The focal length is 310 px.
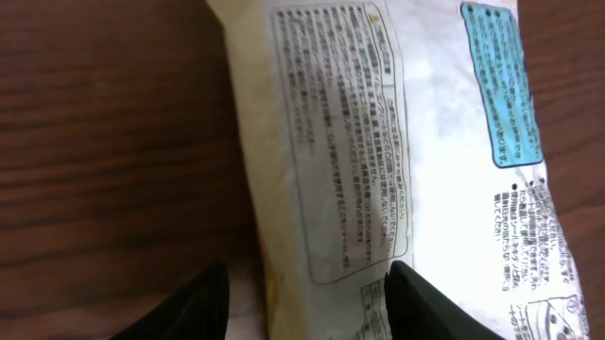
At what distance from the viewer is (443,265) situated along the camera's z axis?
93mm

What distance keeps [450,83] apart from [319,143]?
0.043 meters

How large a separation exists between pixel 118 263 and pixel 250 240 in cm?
4.6

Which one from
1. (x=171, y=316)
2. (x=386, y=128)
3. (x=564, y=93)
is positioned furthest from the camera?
(x=564, y=93)

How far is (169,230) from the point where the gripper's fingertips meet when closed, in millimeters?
51

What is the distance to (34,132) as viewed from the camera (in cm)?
10.2

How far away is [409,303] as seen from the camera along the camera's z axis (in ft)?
0.232

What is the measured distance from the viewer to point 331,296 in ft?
0.273

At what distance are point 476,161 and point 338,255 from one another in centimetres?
5.0

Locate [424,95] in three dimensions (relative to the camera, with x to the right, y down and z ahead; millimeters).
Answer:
(34, -21, 87)

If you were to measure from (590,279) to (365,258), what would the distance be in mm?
151

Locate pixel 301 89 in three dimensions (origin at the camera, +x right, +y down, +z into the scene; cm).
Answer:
(-0.1, -2.2, 8.2)

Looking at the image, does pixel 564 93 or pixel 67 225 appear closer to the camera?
pixel 67 225

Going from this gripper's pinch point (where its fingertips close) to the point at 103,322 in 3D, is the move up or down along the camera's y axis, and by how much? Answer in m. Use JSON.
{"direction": "down", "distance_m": 0.018}

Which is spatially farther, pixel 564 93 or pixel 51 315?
pixel 564 93

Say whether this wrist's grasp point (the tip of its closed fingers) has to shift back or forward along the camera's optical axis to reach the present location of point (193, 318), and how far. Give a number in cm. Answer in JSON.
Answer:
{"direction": "back", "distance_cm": 2.3}

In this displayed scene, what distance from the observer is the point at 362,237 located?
85 mm

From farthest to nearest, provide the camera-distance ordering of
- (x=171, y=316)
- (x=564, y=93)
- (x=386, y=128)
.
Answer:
(x=564, y=93), (x=386, y=128), (x=171, y=316)

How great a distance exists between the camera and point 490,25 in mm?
97

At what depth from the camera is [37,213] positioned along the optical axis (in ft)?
0.329

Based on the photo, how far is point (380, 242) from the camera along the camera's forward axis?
0.086m

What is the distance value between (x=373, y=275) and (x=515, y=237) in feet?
0.161

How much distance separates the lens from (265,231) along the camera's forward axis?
87 mm

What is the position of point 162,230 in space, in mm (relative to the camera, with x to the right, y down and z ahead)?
(-51, 22, 110)

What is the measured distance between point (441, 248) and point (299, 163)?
51mm

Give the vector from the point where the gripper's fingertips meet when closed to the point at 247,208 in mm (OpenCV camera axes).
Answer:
(-21, -19, 23)
